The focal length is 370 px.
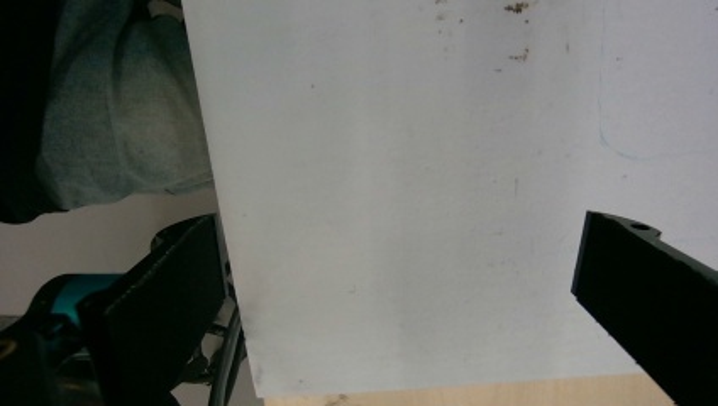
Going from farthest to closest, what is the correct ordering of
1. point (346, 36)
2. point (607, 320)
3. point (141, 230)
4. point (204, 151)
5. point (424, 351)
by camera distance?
1. point (141, 230)
2. point (204, 151)
3. point (424, 351)
4. point (346, 36)
5. point (607, 320)

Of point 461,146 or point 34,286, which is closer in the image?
point 461,146

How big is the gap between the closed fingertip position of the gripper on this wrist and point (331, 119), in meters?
0.182

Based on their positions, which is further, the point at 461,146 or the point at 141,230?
the point at 141,230

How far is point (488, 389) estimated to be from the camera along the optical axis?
0.342 metres

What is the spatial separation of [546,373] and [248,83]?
13.68 inches

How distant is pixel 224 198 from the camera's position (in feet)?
0.958

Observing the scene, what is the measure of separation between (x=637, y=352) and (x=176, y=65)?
41.0cm

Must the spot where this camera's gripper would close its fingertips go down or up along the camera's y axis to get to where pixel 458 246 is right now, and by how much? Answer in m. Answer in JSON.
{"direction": "down", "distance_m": 0.029}

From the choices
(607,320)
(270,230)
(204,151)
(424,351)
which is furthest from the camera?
(204,151)

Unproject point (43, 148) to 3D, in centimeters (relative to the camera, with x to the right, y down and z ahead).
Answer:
(-28.8, -5.0, 33.4)

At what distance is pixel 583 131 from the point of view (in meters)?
0.278

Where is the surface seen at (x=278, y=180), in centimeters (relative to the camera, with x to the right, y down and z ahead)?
(-6.3, -1.7, 28.8)

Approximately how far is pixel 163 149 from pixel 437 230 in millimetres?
271

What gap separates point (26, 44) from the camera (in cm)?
31.1

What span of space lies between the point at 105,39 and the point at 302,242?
10.97 inches

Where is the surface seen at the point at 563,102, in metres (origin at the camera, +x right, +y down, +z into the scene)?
(0.153, -0.075, 0.273)

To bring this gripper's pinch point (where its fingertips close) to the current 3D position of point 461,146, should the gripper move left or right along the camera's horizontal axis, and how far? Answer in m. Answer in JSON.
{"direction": "right", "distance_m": 0.070}

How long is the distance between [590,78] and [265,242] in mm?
278

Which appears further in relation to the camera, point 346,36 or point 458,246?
point 458,246

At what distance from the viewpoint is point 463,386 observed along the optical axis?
1.122 feet

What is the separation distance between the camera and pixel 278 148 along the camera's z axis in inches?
11.13

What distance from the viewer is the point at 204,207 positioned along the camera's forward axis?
87.7 centimetres

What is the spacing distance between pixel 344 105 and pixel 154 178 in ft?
0.735

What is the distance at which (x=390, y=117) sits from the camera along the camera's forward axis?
27.7 centimetres

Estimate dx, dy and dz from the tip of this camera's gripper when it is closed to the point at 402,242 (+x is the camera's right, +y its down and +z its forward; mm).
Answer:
(26, 26, 186)

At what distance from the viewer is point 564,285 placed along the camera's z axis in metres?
0.304
